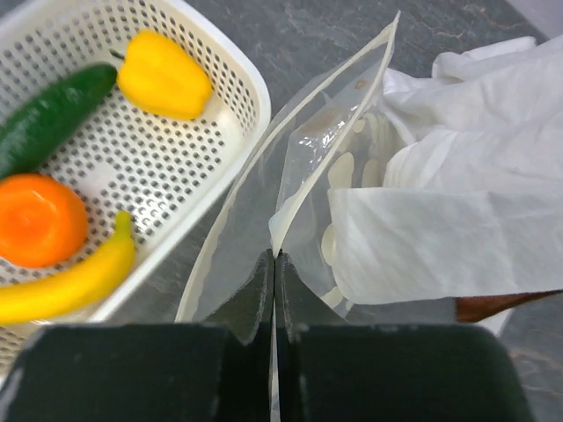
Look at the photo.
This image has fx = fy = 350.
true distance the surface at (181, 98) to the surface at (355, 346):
13.8 inches
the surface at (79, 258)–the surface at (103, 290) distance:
2.5 inches
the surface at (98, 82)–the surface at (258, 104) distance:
6.7 inches
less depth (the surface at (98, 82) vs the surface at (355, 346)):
the surface at (355, 346)
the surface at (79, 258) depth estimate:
13.7 inches
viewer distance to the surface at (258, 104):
12.8 inches
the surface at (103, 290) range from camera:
12.1 inches
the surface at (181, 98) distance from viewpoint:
13.5 inches
